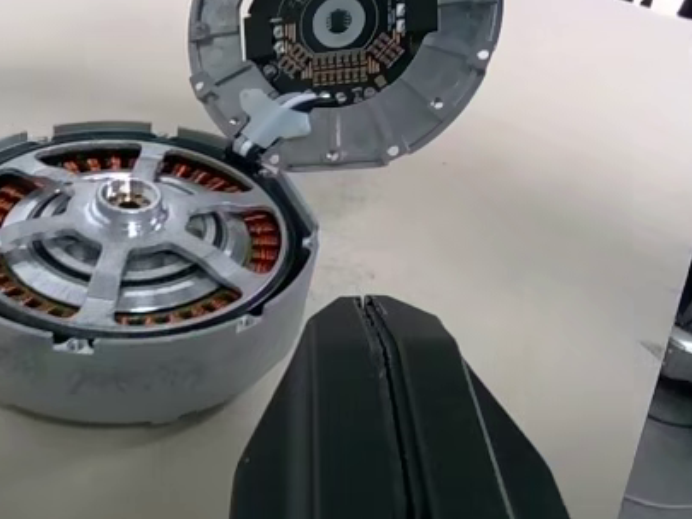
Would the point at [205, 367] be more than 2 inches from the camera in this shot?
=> Yes
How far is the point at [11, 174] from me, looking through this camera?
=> About 6.5 inches
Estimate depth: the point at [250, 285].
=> About 6.0 inches
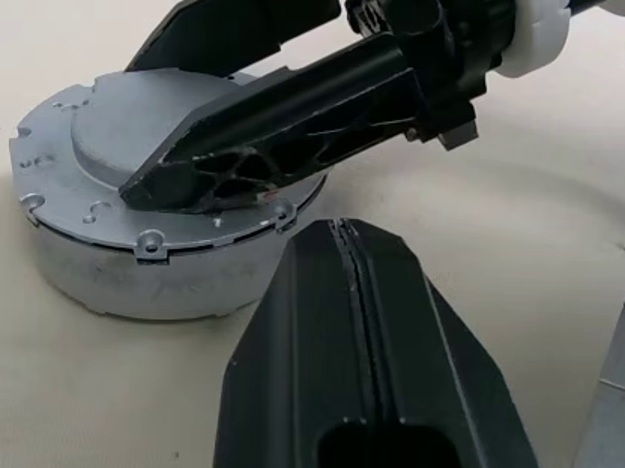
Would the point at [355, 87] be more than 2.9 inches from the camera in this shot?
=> Yes
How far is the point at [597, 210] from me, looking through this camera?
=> About 8.8 inches
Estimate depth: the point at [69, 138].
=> About 6.6 inches
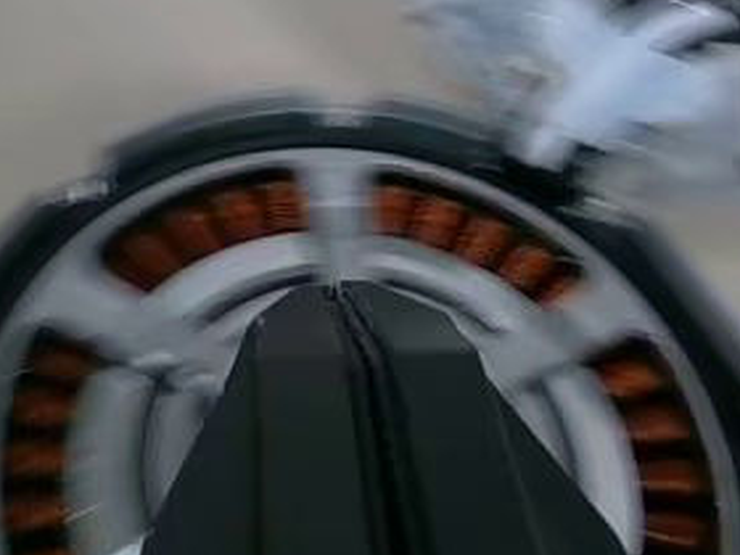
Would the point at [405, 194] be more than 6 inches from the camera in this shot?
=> No
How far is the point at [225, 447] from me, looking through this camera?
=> About 2.8 inches
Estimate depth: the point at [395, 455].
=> About 2.8 inches
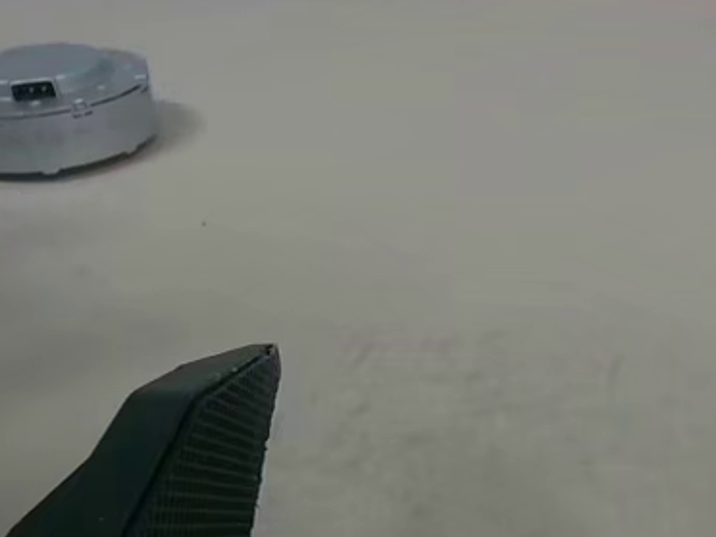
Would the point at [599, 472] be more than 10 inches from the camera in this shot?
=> No
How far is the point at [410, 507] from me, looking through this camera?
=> About 6.6 inches
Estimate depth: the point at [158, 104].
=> About 14.6 inches
